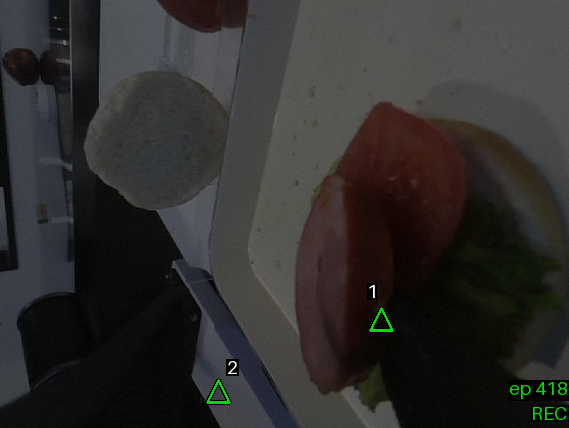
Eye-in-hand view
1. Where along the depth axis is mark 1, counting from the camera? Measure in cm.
10.9
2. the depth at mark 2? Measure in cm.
47.2
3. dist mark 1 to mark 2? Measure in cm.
41.5
